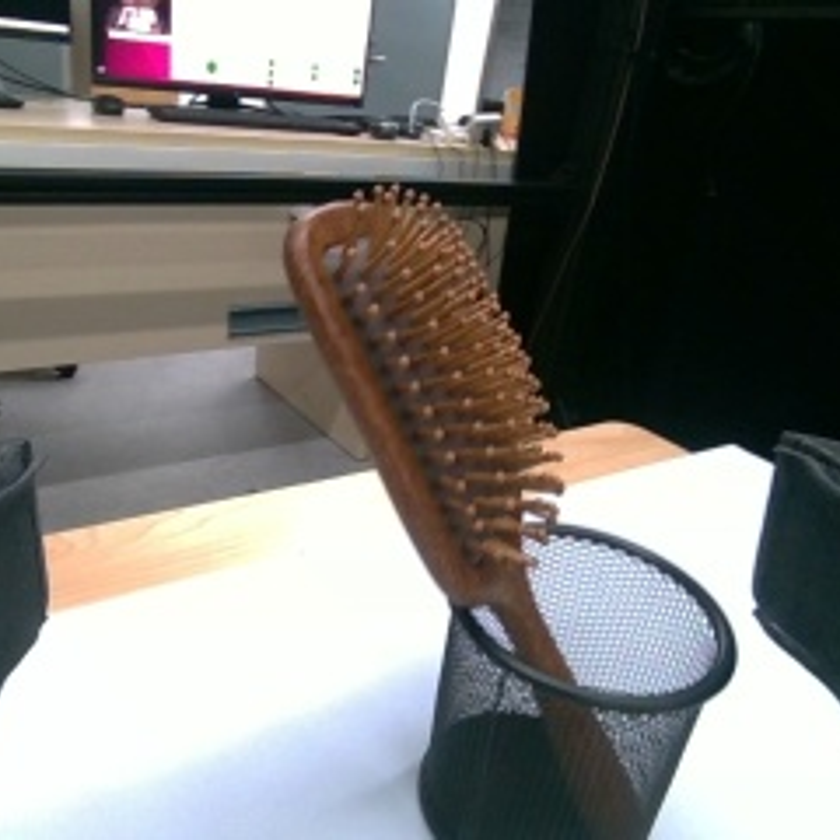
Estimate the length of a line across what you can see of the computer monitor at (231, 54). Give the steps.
Real size ≈ 60.7 cm
Opposite edges: (92, 54), (369, 54)
Apparent size = 369 − 92 = 277 px
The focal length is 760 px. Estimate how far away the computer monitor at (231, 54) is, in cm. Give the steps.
Depth = focal length × real size ÷ apparent size = 760 × 60.7 ÷ 277 = 166.5 cm
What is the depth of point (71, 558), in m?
0.426
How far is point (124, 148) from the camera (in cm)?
124.6
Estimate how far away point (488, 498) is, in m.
0.216
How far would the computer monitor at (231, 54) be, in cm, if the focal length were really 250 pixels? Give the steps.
Depth = focal length × real size ÷ apparent size = 250 × 60.7 ÷ 277 = 54.8 cm
